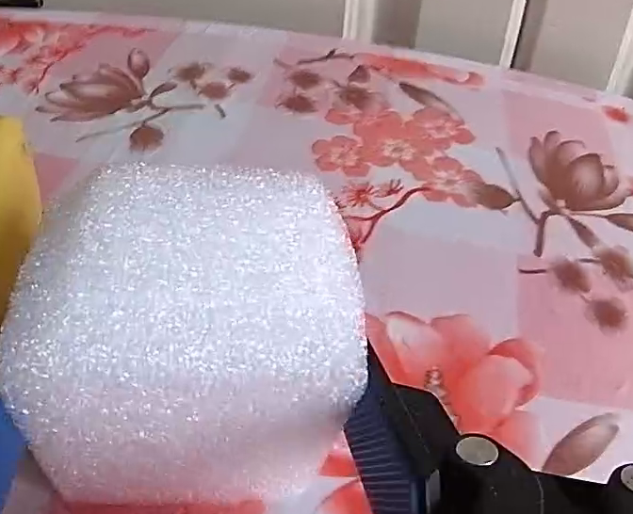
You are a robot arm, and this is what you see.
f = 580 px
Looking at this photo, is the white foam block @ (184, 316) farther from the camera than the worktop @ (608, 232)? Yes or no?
No.

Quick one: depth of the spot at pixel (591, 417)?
It's roughly 161 mm from the lens.

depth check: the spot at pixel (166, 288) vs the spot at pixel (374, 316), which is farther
My answer is the spot at pixel (374, 316).

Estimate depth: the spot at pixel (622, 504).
Around 74 mm.

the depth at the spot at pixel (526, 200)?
The depth is 221 mm.

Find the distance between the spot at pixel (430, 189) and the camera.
221 mm or so.

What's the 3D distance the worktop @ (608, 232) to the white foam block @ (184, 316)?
I get 186 mm.

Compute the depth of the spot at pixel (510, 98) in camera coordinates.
Depth: 270 mm.

